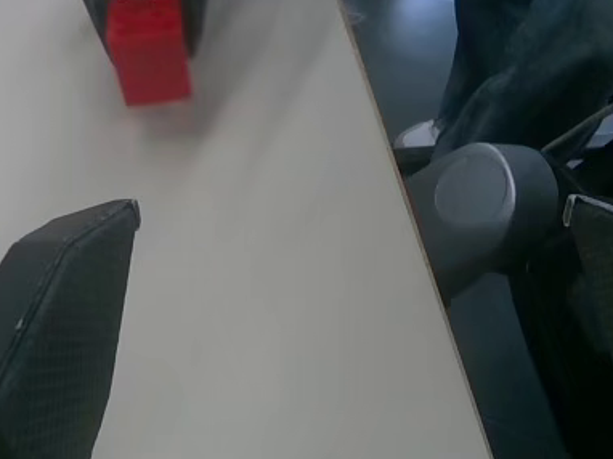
**For this image, is the red cube @ (146, 47) less than 61 cm away from the camera?**
Yes.

**Need depth of the surface at (284, 98) from the camera.**
29.3 cm.

**Is the distance from the camera to the surface at (113, 252) greater than the distance to the surface at (8, 349)?**
Yes.

**Depth reading at the surface at (260, 222)?**
26.1 cm.

**What distance is the surface at (286, 137) from the camera at?**
28.3 cm.

**Does the gap between the lens and the surface at (267, 228) exceed 13 cm?**
Yes.

**How much distance separates the camera from the surface at (263, 233)?**
25.9 cm.

**How far is the surface at (284, 98) from the surface at (8, 349)?**
24.3 cm.

